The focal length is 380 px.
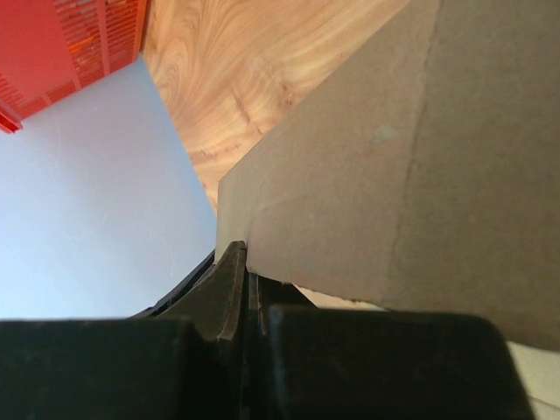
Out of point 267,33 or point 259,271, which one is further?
point 267,33

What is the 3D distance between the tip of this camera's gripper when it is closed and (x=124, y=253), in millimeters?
586

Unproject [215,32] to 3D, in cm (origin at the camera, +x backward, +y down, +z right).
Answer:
(-32.8, -15.8, -5.8)

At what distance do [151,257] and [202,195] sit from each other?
15.1 centimetres

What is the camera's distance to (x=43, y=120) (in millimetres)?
599

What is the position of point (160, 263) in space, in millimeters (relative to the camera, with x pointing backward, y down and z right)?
(-694, 102, -227)

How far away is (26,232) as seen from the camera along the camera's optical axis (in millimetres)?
601

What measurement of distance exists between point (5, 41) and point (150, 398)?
16.89 inches

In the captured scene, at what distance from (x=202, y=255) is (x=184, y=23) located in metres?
0.45

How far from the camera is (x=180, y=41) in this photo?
41.6cm

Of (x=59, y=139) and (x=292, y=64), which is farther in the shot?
(x=59, y=139)

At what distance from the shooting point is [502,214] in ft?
0.17

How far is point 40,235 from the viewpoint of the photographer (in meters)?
0.61

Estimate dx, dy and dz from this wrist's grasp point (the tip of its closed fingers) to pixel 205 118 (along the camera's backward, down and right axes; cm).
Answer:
(-32.1, -13.3, -7.6)

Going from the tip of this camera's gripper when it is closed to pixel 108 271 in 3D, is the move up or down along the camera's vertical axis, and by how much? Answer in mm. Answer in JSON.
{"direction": "down", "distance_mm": 95}

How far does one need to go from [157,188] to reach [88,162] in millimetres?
128

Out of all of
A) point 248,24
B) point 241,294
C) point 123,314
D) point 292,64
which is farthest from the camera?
point 123,314

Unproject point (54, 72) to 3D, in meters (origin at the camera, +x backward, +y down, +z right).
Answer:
(-0.458, -0.179, -0.292)

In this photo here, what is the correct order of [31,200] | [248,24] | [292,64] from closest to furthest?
[292,64], [248,24], [31,200]

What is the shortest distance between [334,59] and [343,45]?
12 millimetres

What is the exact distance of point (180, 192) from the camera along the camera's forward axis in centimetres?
69.8

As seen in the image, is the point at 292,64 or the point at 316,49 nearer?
the point at 316,49

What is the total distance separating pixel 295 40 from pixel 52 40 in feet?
1.00

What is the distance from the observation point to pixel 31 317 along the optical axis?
612mm

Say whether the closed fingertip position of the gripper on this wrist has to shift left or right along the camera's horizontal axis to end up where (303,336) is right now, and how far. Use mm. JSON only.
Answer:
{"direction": "right", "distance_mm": 21}

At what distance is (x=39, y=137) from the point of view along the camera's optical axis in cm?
59.9

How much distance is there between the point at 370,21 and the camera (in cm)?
18.1
